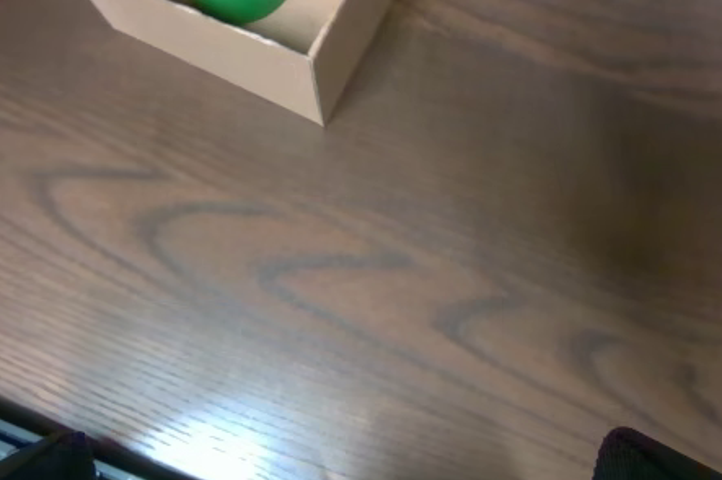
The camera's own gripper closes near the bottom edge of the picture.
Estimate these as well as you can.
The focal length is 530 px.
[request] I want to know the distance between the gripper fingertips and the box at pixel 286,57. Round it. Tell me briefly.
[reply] roughly 28 centimeters
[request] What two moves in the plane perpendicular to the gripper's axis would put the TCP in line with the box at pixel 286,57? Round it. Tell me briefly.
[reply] You'd move 3 centimeters left and 6 centimeters up.
